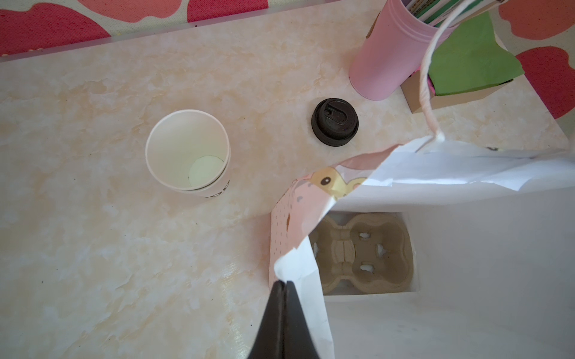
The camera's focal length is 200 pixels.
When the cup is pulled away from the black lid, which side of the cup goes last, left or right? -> right
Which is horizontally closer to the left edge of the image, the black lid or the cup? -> the cup
